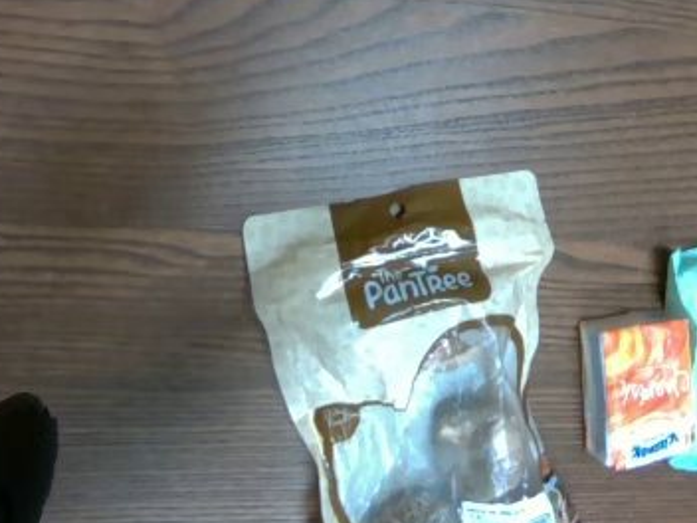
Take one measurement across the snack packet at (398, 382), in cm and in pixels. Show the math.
Real span ≈ 12.8 cm
Endpoints: (284, 397), (530, 365)
Span in the image = √((530 − 284)² + (397 − 365)²) = 248 px
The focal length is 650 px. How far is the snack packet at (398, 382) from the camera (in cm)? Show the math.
Depth = focal length × real span ÷ span in the image = 650 × 12.8 ÷ 248 = 33.5 cm
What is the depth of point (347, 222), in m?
0.319
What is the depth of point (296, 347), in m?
0.308
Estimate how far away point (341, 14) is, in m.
0.321
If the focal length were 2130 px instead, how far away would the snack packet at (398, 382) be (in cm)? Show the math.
Depth = focal length × real span ÷ span in the image = 2130 × 12.8 ÷ 248 = 109.9 cm
